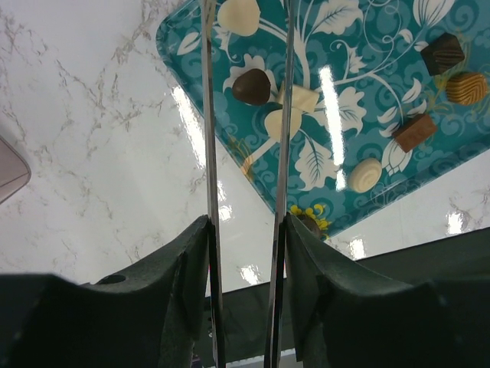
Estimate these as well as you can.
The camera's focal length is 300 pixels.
Input: To push the chocolate at 442,54 off the nearer of the photo's left and right edges, which side of it do I poke, right or left?
Output: left
Input: If the dark blob at 250,90 and the chocolate at 442,54 swapped places, on which side of the chocolate at 442,54 would the dark blob at 250,90 then be in the image, left or right?
Output: right
